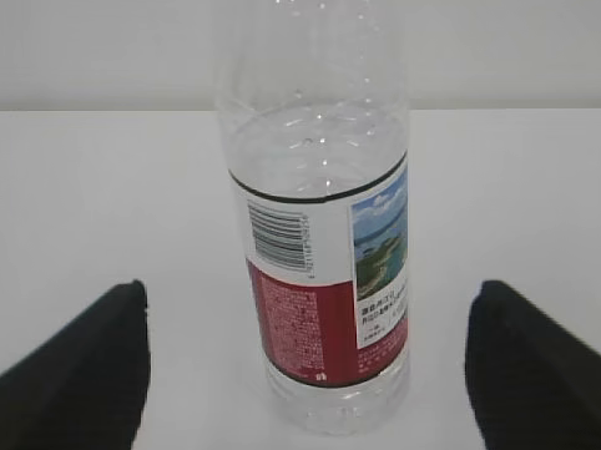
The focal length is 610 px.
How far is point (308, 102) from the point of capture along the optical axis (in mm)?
180

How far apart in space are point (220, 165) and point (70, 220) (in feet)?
0.342

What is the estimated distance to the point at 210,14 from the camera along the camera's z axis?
0.448m

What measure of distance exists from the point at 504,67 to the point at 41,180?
34.5 cm

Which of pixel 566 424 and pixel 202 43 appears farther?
pixel 202 43

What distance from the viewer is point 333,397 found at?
0.810 feet

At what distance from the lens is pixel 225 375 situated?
11.49 inches

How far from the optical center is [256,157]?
0.188 metres

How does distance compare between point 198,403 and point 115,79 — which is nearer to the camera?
point 198,403

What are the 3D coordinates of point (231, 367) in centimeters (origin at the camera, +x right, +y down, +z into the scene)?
(-3.2, 6.6, 29.5)

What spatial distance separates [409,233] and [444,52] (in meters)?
0.164

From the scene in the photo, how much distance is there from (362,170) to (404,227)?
39mm

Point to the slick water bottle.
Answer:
(319, 186)

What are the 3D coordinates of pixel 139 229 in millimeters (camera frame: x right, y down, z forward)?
(-100, 3, 381)

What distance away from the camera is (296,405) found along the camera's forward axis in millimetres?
259

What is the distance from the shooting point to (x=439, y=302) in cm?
31.5

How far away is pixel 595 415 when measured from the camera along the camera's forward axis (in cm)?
7.6

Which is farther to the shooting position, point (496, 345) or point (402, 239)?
point (402, 239)
